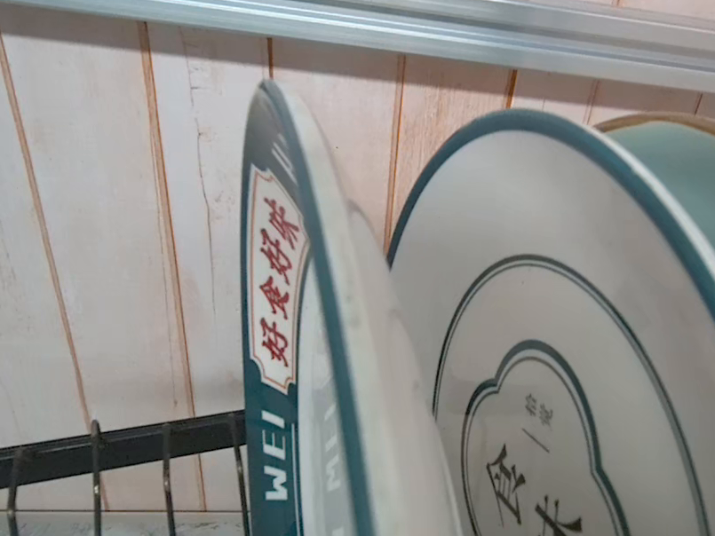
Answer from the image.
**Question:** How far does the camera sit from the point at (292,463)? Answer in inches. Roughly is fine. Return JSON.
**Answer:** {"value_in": 8}

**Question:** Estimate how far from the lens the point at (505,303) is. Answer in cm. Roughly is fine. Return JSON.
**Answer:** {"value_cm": 16}

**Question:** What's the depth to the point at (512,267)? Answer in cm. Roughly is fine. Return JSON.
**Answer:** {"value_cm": 15}

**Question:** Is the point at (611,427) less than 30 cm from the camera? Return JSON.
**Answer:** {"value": true}

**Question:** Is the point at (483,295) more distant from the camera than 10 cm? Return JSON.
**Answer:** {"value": true}

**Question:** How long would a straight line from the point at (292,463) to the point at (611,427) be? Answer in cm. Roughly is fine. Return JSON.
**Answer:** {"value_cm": 11}

